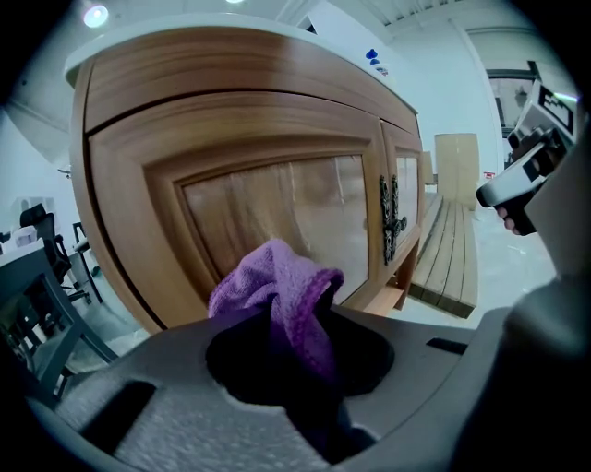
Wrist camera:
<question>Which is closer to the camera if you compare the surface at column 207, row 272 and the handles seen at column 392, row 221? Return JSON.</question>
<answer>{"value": "surface at column 207, row 272"}</answer>
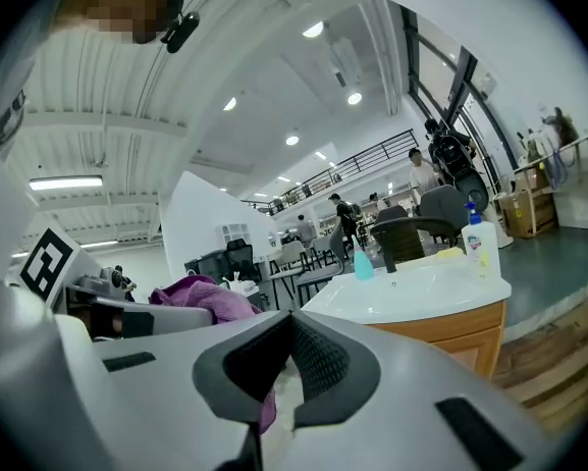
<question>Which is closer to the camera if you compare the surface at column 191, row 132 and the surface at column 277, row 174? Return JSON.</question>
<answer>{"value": "surface at column 191, row 132"}</answer>
